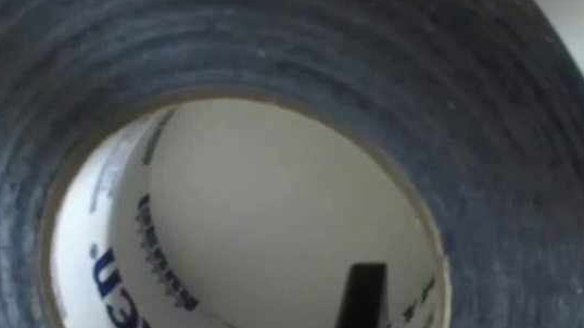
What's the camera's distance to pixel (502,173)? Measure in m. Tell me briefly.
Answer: Pixel (502,173) has a depth from the camera of 0.142 metres.
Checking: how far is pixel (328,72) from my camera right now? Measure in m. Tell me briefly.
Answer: Pixel (328,72) is at a depth of 0.144 metres.
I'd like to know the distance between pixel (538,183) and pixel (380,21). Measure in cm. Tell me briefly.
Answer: Measured in 3D, the distance from pixel (538,183) to pixel (380,21) is 4.1 centimetres.
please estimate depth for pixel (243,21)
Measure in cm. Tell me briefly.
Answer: The estimated depth of pixel (243,21) from the camera is 14.4 centimetres.
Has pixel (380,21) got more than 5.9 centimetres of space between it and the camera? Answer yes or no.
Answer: yes
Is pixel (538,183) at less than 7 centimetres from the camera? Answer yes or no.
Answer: no
